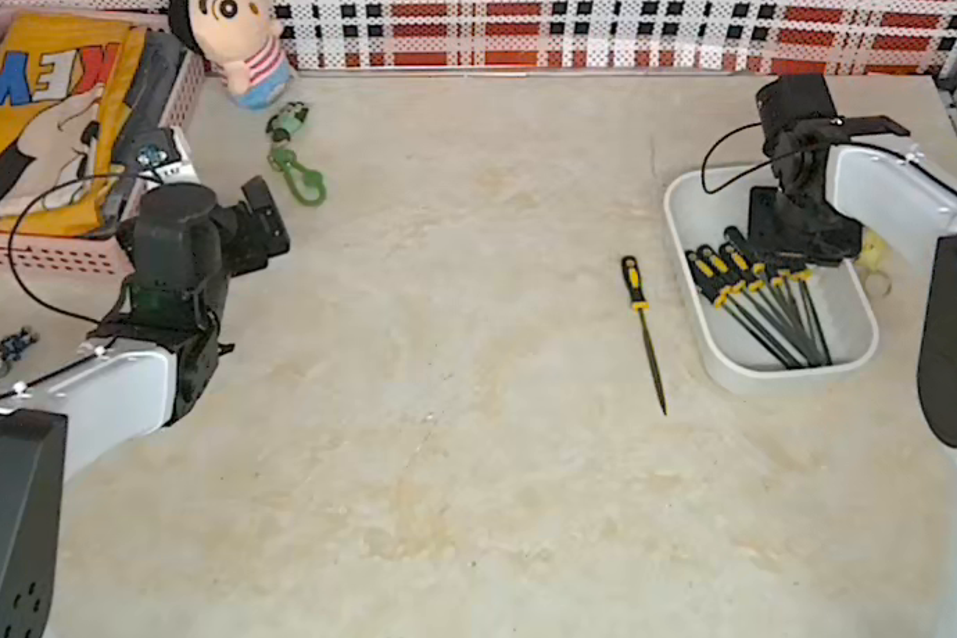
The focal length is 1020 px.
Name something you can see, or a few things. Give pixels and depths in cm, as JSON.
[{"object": "green keychain toy", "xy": [308, 185], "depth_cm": 114.0}, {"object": "cartoon boy plush doll", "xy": [230, 14], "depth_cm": 110.4}]
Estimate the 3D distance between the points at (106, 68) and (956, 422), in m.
0.89
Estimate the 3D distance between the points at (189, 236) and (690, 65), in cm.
76.5
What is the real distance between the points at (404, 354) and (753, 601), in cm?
38.0
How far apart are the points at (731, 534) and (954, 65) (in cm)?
69.3
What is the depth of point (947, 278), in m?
0.60
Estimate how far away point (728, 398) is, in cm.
96.9
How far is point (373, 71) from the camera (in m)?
1.30
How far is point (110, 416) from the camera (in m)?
0.60
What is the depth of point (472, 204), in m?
1.13
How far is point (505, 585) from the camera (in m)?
0.87
